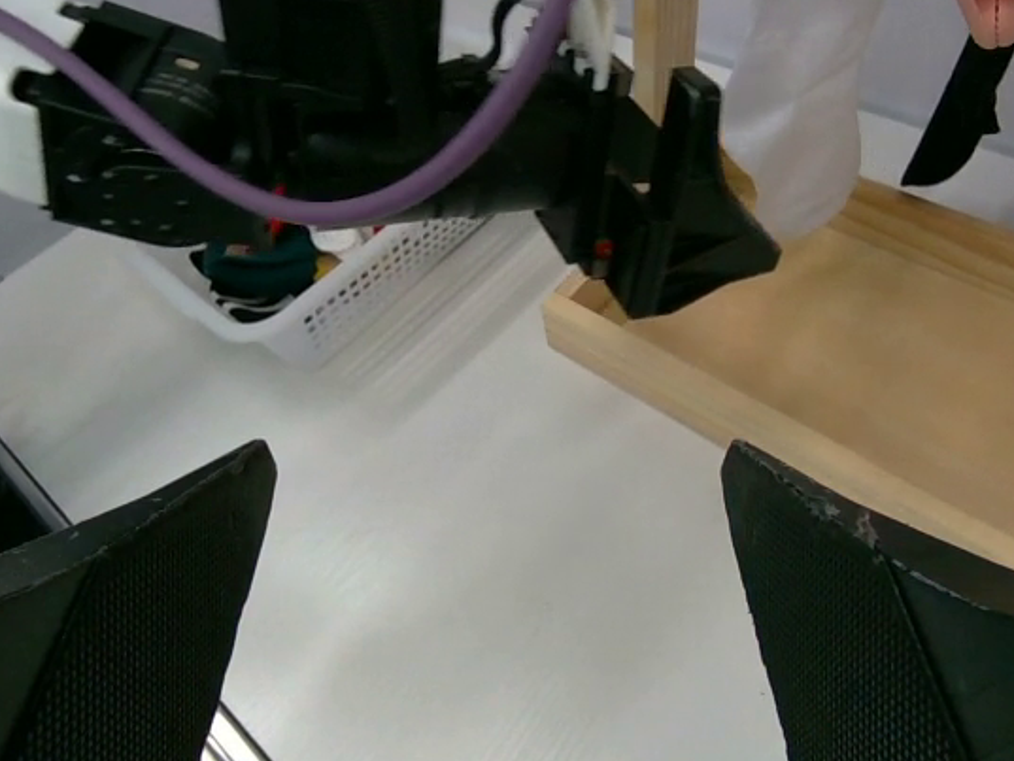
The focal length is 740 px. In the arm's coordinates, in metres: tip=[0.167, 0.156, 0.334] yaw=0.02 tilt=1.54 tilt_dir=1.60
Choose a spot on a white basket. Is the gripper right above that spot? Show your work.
White basket: pixel (306, 335)
Where the gripper would land: (582, 752)
Error right in the picture ≈ -0.181 m
Error up in the picture ≈ 0.264 m
Picture right, in the arm's axes = (cos(yaw), sin(yaw)) = (cos(0.02), sin(0.02)) = (1.000, 0.020)
Picture up, in the arm's axes = (-sin(yaw), cos(yaw)) = (-0.020, 1.000)
Move = error right · picture right + error up · picture up = -0.181 · (1.000, 0.020) + 0.264 · (-0.020, 1.000) = (-0.186, 0.260) m
Goal = tip + move = (0.167, 0.156) + (-0.186, 0.260) = (-0.019, 0.416) m
Distance to move = √((-0.186)² + 0.260²) = 0.320 m
Lined up (within 0.02 m)? 0.320 ≥ 0.02, so no
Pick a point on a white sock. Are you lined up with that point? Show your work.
White sock: pixel (792, 136)
Where the gripper would land: (582, 752)
Error right in the picture ≈ 0.139 m
Error up in the picture ≈ 0.264 m
Picture right, in the arm's axes = (cos(yaw), sin(yaw)) = (cos(0.02), sin(0.02)) = (1.000, 0.020)
Picture up, in the arm's axes = (-sin(yaw), cos(yaw)) = (-0.020, 1.000)
Move = error right · picture right + error up · picture up = 0.139 · (1.000, 0.020) + 0.264 · (-0.020, 1.000) = (0.134, 0.267) m
Goal = tip + move = (0.167, 0.156) + (0.134, 0.267) = (0.301, 0.423) m
Distance to move = √(0.134² + 0.267²) = 0.299 m
Lined up (within 0.02 m)? 0.299 ≥ 0.02, so no
